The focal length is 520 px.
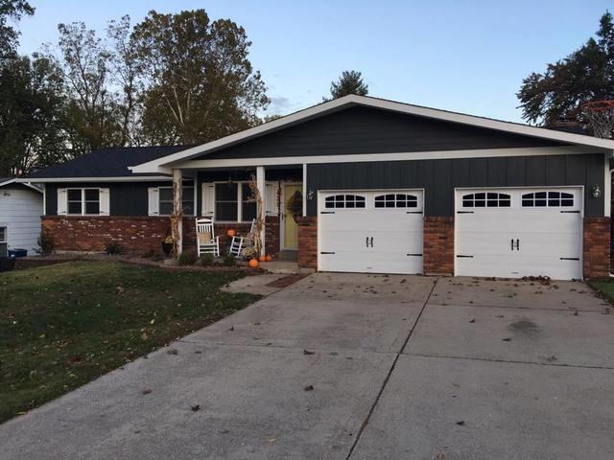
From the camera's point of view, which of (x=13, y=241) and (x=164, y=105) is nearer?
(x=13, y=241)

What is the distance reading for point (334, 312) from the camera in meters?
7.80

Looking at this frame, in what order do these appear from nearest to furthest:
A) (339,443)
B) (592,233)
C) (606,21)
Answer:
(339,443)
(592,233)
(606,21)

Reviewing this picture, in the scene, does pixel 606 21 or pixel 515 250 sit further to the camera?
pixel 606 21

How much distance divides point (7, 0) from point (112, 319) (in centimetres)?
3275

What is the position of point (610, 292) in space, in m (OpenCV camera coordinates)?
(5.30, 1.10, 9.00)

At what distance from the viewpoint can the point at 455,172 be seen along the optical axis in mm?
11422

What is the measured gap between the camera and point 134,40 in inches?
1356

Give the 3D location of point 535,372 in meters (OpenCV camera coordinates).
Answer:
(2.18, 1.36, 4.92)

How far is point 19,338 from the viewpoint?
21.6ft

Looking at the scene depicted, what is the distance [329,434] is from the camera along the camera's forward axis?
3.62 m

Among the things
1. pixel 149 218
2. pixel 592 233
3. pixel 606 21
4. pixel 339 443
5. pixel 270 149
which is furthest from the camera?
pixel 606 21

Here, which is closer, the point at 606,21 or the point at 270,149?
the point at 270,149

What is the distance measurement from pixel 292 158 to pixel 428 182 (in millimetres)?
3341

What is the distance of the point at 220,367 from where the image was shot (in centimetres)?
527

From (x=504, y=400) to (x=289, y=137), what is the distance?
9512 mm

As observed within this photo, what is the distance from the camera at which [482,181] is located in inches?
442

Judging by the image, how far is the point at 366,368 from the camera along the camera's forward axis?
5094 mm

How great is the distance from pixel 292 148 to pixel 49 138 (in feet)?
94.7

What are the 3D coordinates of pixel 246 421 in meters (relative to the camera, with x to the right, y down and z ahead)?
(-0.46, 1.44, 3.89)

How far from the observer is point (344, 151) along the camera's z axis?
40.1 feet

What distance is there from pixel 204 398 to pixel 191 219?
1170 cm

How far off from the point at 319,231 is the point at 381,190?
70.6 inches
